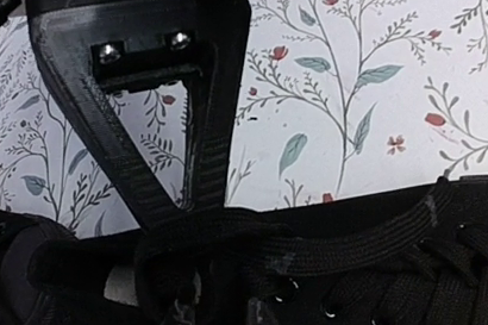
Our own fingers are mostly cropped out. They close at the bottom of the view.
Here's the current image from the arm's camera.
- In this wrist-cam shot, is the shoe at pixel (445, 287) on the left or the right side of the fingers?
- Right.
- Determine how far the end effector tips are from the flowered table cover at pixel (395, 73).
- It's 17.3 cm.
